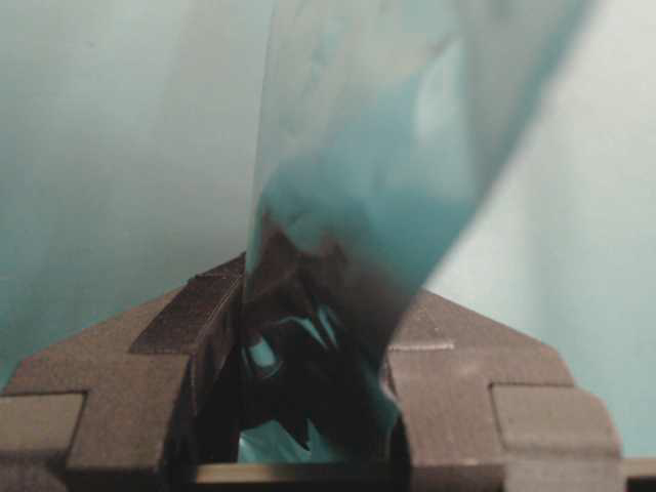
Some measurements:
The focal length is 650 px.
From the viewpoint of this photo, point x=451, y=390 is 91 mm away.
The depth offset of point x=234, y=150 relative to point x=569, y=419 is 117 mm.
Between point x=488, y=385 and point x=539, y=126, the greater distance from the camera belongs to point x=539, y=126.
The camera sees point x=131, y=304 at a depth of 175 mm.
Point x=198, y=165 sits 197 mm from the camera.
The distance of point x=131, y=304 from point x=488, y=385 is about 111 mm.
Measured point to point, point x=234, y=150 and point x=569, y=419 are 140 mm apart.
